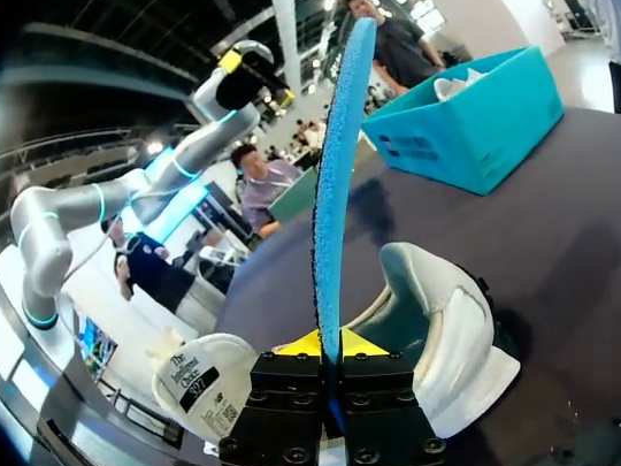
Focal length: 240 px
(1) Less than 10 centimeters from the camera: is that where the spot at (346,367) is? Answer yes or no.
Solution: Yes
(2) What is the depth value of the spot at (213,318)? In centimetres, please. No need to be exact.
Solution: Roughly 160 centimeters from the viewpoint.
(3) camera to the spot at (167,81) distance pls
In centimetres, please. No need to be exact.
Solution: It's 421 centimeters away.
